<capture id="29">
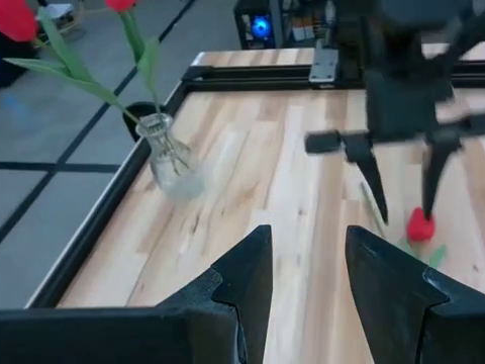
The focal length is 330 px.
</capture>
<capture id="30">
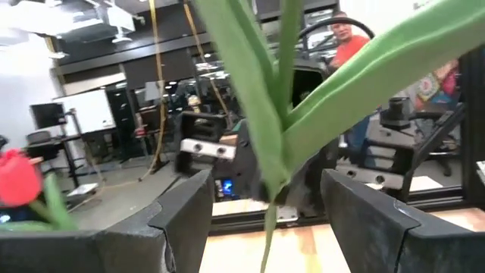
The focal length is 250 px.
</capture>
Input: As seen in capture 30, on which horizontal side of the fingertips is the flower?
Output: left
